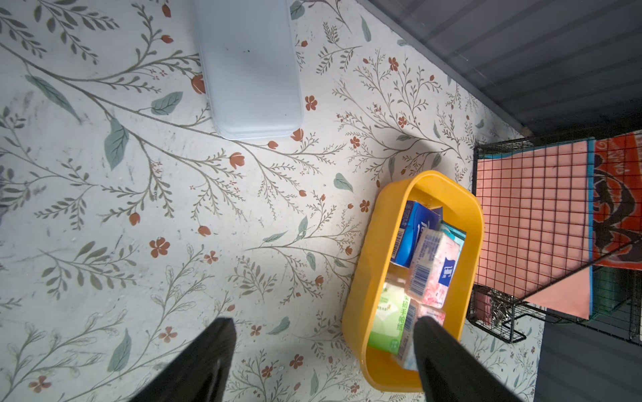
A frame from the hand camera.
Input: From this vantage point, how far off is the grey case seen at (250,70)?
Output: Roughly 20.9 cm.
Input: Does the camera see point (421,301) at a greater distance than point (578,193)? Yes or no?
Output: no
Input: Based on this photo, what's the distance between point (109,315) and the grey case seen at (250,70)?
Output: I get 23.9 cm.
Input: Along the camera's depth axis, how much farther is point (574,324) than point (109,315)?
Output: Something like 35.3 cm.
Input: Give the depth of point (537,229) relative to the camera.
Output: Depth: 32.4 cm.
